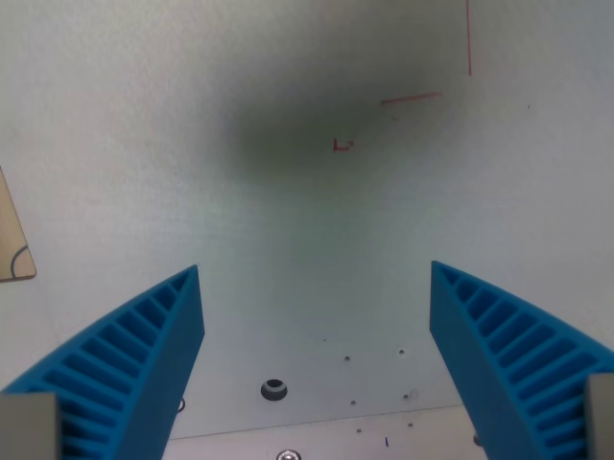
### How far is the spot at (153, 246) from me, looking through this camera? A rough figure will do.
28 cm

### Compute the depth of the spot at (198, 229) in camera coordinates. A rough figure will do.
28 cm

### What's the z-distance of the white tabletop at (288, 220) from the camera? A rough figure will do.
28 cm

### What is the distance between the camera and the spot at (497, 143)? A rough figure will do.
26 cm

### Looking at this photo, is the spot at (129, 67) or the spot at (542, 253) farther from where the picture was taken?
the spot at (542, 253)

